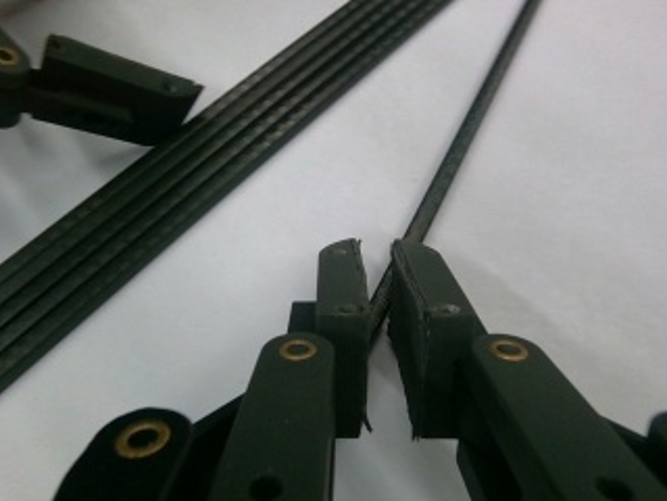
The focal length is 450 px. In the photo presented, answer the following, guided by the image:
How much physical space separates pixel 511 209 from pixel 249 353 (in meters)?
0.077

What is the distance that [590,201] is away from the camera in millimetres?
116

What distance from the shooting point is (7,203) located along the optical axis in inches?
5.62

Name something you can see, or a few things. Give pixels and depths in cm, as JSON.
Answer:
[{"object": "single black rod", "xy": [470, 134], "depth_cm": 12.8}]

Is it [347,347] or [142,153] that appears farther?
[142,153]

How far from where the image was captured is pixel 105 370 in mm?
118

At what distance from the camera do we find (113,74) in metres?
0.113

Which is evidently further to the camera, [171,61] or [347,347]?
[171,61]

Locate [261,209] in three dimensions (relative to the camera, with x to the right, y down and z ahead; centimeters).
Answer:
(-2.0, -1.2, 12.9)

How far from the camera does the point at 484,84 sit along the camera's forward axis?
134mm

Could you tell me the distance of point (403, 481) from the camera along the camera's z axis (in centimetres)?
9.8

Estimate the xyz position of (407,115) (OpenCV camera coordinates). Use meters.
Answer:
(0.022, -0.040, 0.134)

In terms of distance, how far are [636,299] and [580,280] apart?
1.3 cm

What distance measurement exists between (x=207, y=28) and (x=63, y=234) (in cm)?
8.7

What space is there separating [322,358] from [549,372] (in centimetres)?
3.2

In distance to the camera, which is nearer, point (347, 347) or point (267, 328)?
point (347, 347)

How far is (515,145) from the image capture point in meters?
0.126

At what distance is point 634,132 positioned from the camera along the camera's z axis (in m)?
0.122
